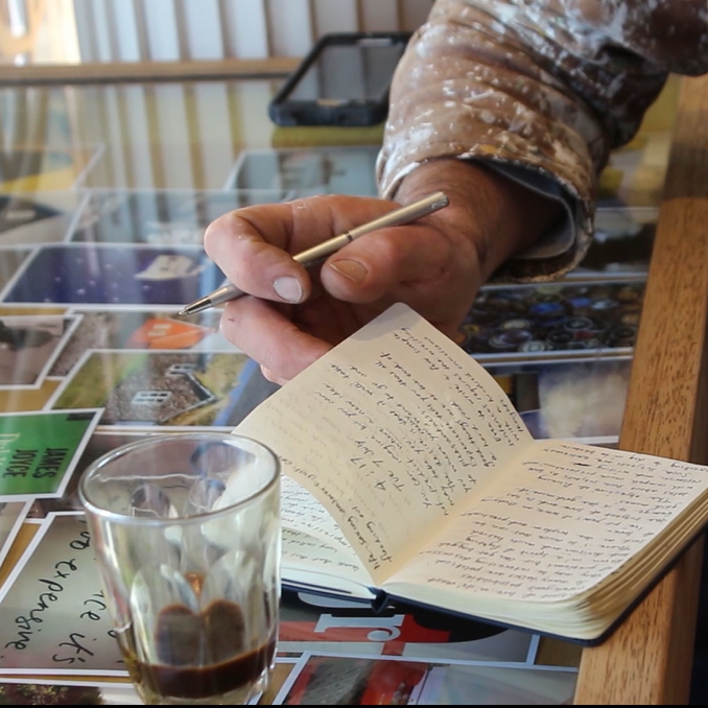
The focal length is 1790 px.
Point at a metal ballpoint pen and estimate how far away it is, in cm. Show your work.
Location: (332, 246)
Edges: (181, 314), (446, 197)
Size in pixels = sqrt((446 - 181)**2 + (314 - 197)**2) = 290 px
Physical size ~ 11.9 cm
Depth = focal length * physical size / size in pixels = 1790 * 11.9 / 290 = 73.5 cm
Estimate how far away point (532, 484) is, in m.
0.658
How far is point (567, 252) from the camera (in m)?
0.844
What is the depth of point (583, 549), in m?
0.609
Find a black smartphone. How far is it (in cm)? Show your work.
Location: (340, 80)
Edges: (273, 120), (409, 40)
Size in pixels = sqrt((409 - 273)**2 + (120 - 40)**2) = 158 px
Physical size ~ 9.8 cm
Depth = focal length * physical size / size in pixels = 1790 * 9.8 / 158 = 111.0 cm
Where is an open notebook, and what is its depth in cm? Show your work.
Location: (463, 491)
Edges: (243, 421), (670, 558)
Size in pixels = sqrt((670 - 243)**2 + (558 - 421)**2) = 448 px
Physical size ~ 15.9 cm
Depth = focal length * physical size / size in pixels = 1790 * 15.9 / 448 = 63.5 cm
